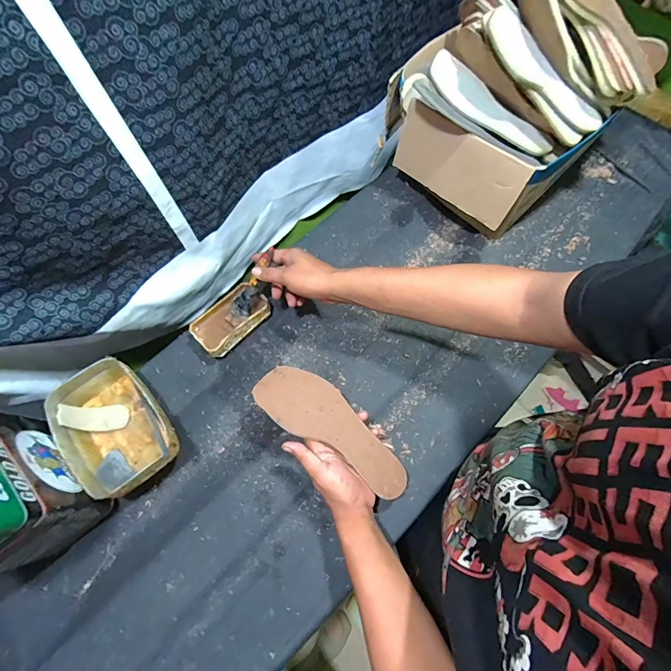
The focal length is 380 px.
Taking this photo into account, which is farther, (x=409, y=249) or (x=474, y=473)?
(x=409, y=249)

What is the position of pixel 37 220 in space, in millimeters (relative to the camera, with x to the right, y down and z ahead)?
(-395, -152, 500)

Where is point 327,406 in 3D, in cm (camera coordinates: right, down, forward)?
(-1.1, 9.8, 52.2)

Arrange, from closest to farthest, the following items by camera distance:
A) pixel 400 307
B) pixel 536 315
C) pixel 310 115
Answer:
1. pixel 536 315
2. pixel 400 307
3. pixel 310 115

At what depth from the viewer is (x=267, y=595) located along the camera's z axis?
0.510m

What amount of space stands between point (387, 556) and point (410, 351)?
30.7cm

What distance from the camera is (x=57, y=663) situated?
0.477 meters

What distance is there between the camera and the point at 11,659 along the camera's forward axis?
47.5 centimetres

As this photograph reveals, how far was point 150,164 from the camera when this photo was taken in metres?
0.571

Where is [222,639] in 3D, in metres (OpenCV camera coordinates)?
(-0.149, 0.401, 0.497)

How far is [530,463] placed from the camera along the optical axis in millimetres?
331

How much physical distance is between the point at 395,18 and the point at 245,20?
351 millimetres

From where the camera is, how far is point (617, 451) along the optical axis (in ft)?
0.754

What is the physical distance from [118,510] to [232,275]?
0.545 metres

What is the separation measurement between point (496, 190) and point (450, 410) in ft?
1.172

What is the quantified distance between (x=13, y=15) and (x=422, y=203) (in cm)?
62.0

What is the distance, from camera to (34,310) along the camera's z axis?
596mm

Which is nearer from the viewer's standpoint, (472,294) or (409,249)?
(472,294)

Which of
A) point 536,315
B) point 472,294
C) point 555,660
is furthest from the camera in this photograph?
point 472,294

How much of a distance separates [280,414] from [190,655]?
1.082 ft

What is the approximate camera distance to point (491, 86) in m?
0.621

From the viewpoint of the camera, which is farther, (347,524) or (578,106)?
(578,106)

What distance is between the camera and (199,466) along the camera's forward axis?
59.5cm
